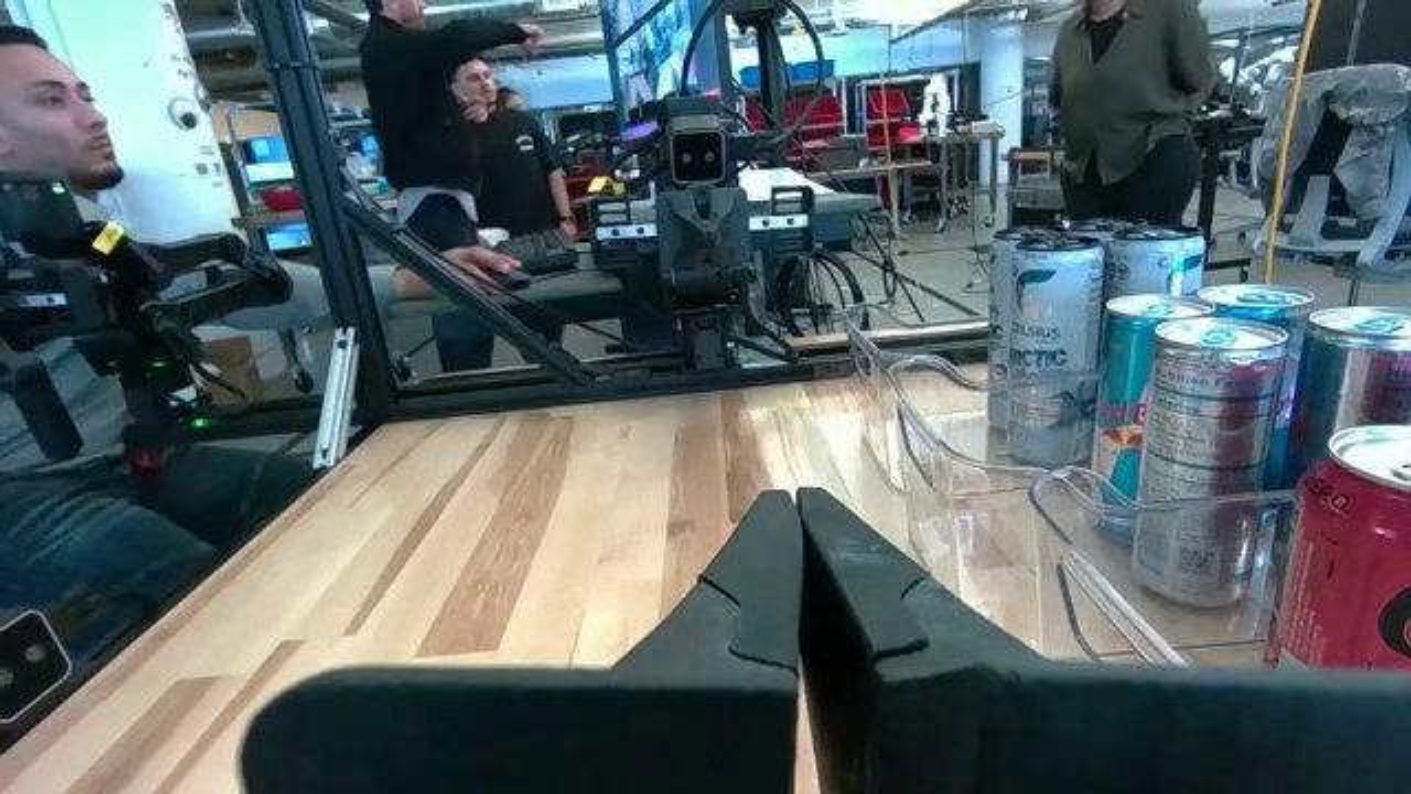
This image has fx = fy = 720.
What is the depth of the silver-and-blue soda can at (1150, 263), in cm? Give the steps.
Real size: about 6.2 cm
Opposite edges: (1107, 263), (1204, 263)
Apparent size = 1204 - 1107 = 97 px
Distance from the camera = focal length * real size / apparent size = 720 * 6.2 / 97 = 46.0 cm
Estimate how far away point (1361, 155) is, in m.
2.599
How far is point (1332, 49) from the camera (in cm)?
361.3
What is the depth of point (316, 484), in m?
0.640
